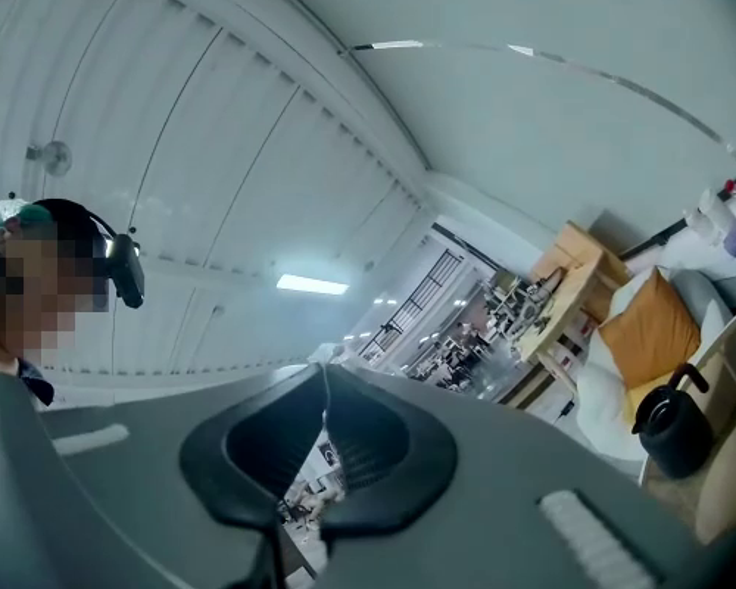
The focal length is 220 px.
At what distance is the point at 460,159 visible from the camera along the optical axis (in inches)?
70.47

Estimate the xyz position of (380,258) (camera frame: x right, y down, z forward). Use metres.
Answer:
(0.218, -0.598, 3.731)

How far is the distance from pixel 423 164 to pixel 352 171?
0.890m

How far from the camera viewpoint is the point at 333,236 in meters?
2.617

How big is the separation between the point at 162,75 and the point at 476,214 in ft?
9.830

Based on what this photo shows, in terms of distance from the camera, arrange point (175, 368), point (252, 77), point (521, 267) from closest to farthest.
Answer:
1. point (252, 77)
2. point (175, 368)
3. point (521, 267)

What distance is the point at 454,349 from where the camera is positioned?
6053 mm

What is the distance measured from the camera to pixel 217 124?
3.380ft

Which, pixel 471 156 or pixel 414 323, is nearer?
pixel 471 156

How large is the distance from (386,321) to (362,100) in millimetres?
6040

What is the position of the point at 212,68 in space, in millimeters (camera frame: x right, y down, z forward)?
(-936, -1419, 747)

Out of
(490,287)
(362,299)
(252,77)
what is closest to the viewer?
(252,77)

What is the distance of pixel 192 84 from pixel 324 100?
101.7 centimetres

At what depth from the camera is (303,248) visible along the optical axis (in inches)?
95.95

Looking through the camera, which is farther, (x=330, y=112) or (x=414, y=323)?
(x=414, y=323)

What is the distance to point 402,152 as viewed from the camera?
2051 mm

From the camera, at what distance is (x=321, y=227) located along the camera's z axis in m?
2.398

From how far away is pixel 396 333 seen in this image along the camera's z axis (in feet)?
21.929

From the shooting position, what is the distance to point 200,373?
277.1 centimetres

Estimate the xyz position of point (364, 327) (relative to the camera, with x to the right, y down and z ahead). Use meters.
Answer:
(-0.099, 0.993, 6.761)

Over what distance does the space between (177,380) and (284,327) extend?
70.72 inches

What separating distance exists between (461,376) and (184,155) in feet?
21.345

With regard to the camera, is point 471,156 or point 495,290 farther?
point 495,290
